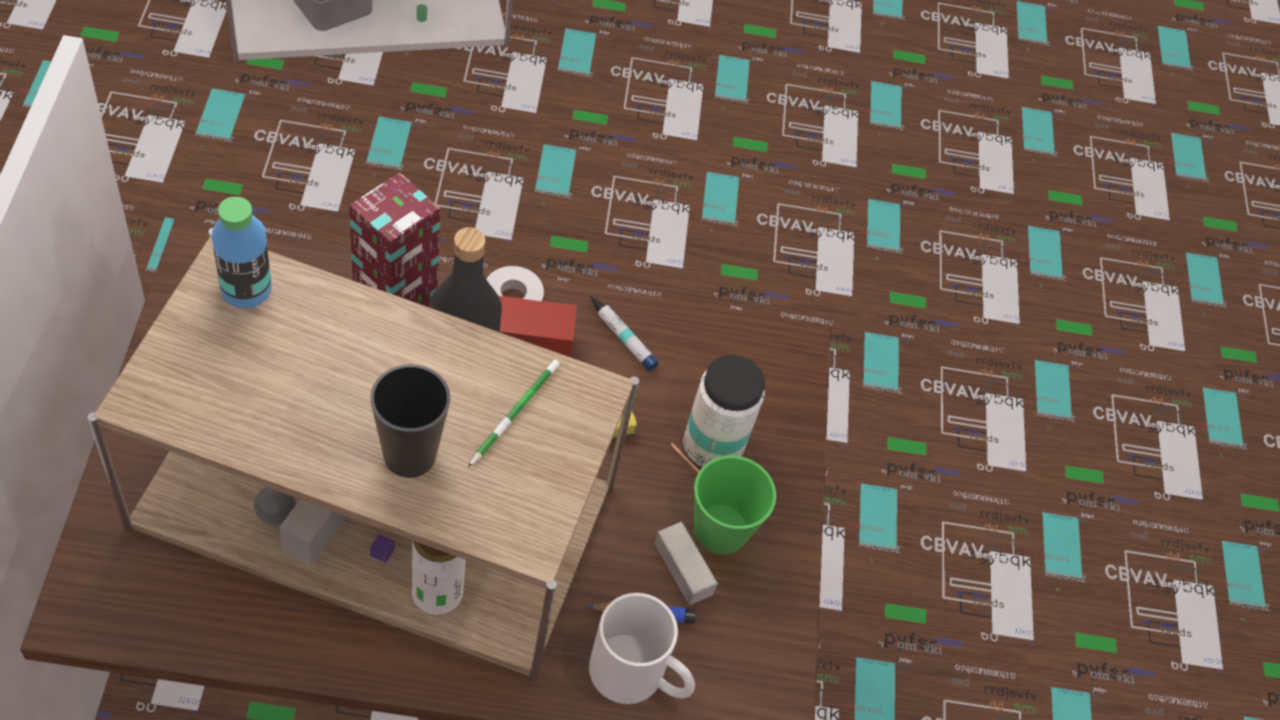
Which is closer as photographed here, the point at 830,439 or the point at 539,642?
the point at 539,642

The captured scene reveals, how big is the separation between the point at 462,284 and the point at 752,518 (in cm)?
42.1

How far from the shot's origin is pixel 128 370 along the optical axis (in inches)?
57.03

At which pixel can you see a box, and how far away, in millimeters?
(396,240), 1606 millimeters

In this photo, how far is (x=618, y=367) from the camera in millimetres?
1797

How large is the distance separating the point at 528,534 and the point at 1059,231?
67.21 inches

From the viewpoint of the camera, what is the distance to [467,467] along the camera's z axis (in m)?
1.44

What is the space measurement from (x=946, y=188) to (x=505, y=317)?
1.34 metres

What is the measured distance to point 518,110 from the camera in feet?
9.20

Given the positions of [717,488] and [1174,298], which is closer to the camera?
[717,488]

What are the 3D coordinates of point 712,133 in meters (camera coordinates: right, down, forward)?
(0.135, -0.423, 2.837)

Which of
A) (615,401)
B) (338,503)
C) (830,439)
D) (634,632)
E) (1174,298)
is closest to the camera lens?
(338,503)

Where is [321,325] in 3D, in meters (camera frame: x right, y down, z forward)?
(-0.315, -0.034, 1.505)

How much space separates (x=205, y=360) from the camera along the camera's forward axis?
1466 millimetres

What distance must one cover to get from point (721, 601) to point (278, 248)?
2.231ft

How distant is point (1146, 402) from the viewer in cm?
262.5

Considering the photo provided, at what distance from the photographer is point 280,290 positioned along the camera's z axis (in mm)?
1522

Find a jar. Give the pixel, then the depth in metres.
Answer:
(724, 409), 1.631 metres

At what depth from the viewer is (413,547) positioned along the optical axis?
148.5cm
